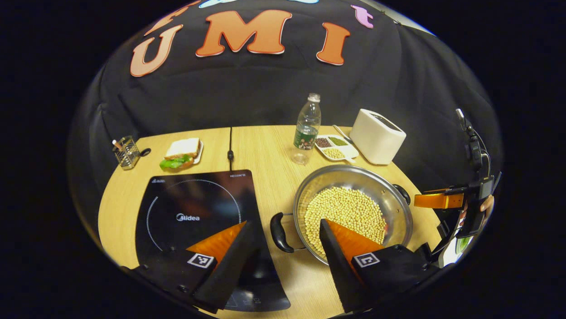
Query: Need depth of the point at column 283, row 176 from the camera.
Result: 36.0 cm
Query: What's the distance to the point at column 228, row 144 from the camera position?
Result: 44.6 cm
Query: What's the depth of the point at column 162, row 119 in this frame?
Result: 48.0 cm
